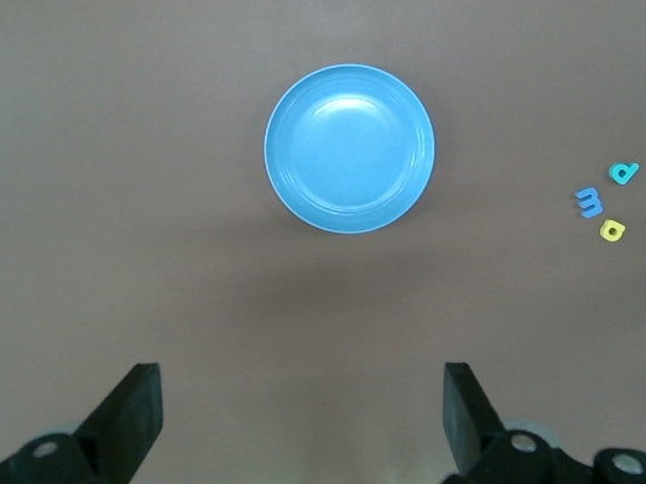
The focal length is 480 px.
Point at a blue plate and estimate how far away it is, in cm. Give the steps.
Pixel: (348, 138)
Edges: (289, 209), (409, 89)
Apparent size = sqrt((409 - 289)**2 + (209 - 89)**2) = 170 px
Actual size ~ 19.7 cm
Depth = focal length * actual size / apparent size = 480 * 19.7 / 170 = 55.6 cm
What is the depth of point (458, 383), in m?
0.134
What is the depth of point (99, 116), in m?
0.571
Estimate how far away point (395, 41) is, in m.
0.561
